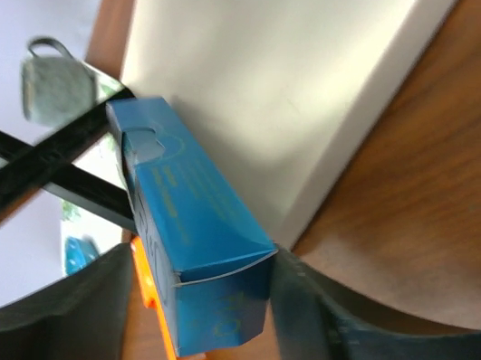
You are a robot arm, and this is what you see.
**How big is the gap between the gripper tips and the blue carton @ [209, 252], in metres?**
about 0.025 metres

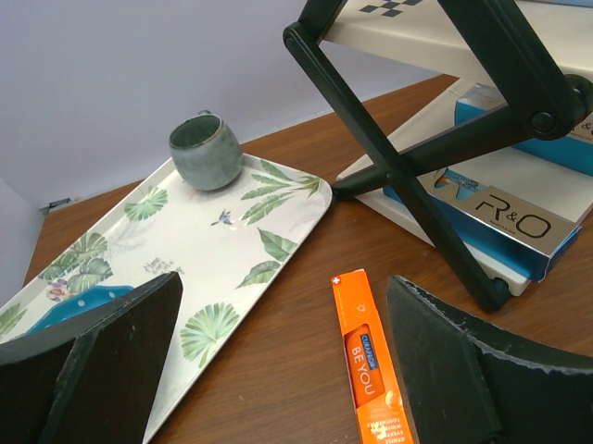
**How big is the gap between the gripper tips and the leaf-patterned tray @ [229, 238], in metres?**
about 0.333 metres

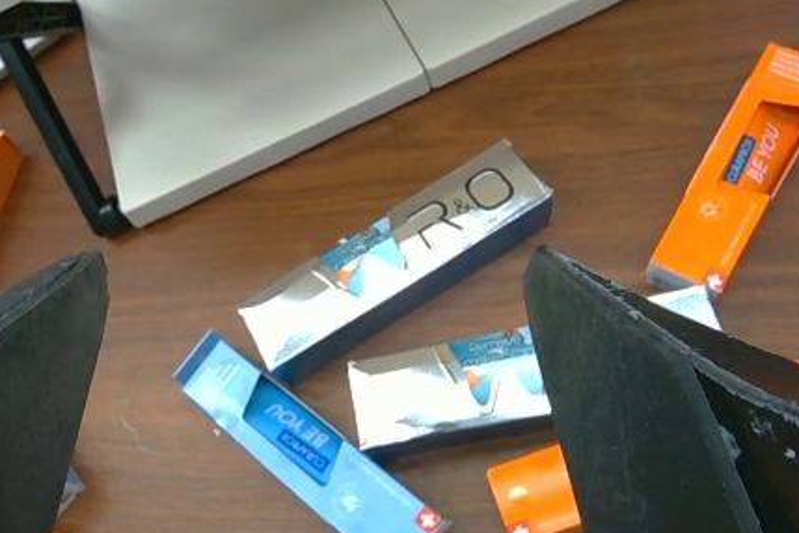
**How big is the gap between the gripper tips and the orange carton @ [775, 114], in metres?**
about 0.367 metres

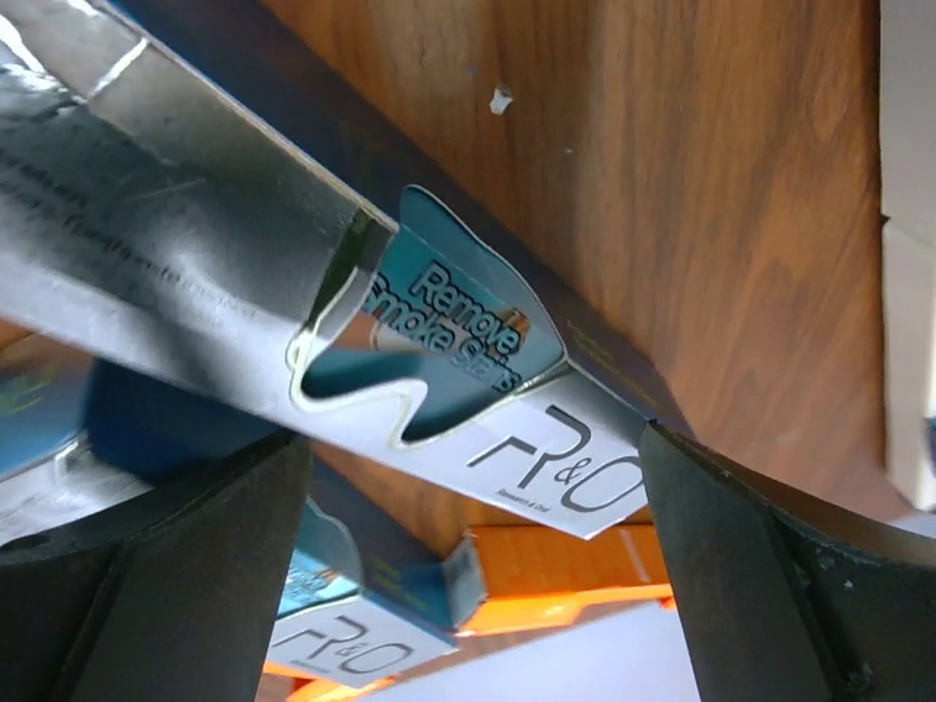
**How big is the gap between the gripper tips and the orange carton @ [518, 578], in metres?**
about 0.116 metres

